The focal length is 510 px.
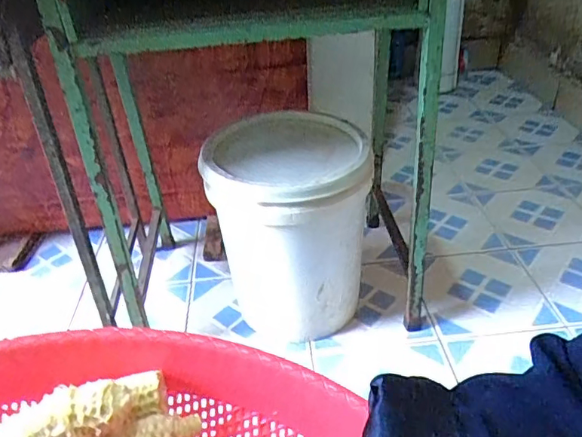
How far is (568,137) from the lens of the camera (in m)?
1.547

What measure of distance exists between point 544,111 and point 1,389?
1.734 m

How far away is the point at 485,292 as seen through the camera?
41.21 inches

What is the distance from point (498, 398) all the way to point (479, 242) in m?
0.968

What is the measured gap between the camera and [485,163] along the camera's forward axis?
1.450m

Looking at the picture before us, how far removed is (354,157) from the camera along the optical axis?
85.5cm

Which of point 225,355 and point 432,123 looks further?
point 432,123

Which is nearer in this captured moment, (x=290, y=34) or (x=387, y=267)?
(x=290, y=34)

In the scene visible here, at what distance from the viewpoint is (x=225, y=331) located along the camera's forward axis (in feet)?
3.367

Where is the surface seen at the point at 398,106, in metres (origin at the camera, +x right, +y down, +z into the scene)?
(0.363, -0.378, 1.731)

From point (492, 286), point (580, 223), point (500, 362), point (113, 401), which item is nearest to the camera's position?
point (113, 401)

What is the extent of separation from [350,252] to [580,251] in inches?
22.75

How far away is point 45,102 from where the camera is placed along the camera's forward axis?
73.8 centimetres

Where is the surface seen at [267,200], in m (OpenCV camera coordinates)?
(-0.037, -0.028, 0.788)

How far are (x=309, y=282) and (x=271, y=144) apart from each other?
11.26 inches

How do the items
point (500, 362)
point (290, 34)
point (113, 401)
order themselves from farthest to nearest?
point (500, 362)
point (290, 34)
point (113, 401)

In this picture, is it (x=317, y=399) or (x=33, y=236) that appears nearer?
(x=317, y=399)

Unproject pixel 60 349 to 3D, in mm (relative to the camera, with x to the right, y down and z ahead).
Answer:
(-163, 93, 363)

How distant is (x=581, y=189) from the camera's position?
4.378 feet

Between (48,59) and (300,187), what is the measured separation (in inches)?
15.66

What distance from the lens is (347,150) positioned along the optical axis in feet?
2.968

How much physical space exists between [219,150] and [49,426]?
777 mm

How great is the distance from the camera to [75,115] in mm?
754
